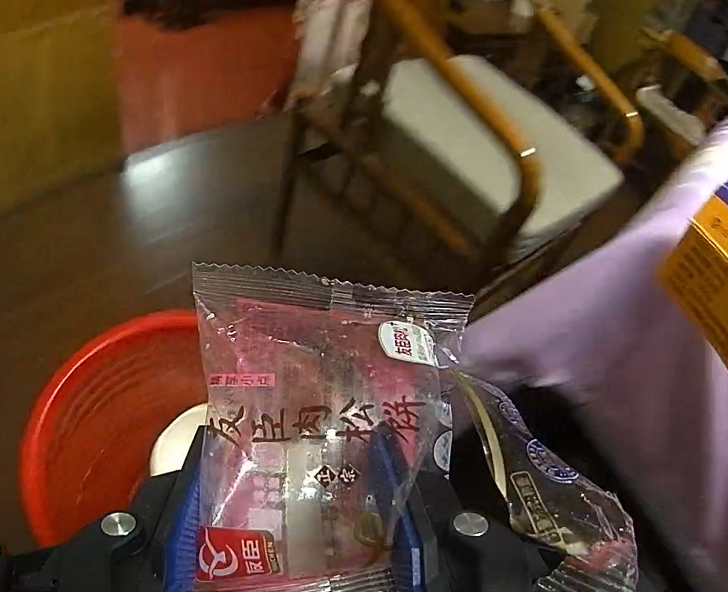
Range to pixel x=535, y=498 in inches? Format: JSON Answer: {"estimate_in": 3.5}
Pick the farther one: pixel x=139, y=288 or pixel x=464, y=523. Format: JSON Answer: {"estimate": "pixel x=139, y=288"}
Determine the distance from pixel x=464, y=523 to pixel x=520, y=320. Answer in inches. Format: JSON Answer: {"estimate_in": 5.5}
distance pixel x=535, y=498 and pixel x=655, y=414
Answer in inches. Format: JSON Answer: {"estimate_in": 5.5}
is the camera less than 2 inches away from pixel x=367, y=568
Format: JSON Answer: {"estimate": false}
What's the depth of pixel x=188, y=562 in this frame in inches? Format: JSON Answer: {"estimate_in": 2.8}
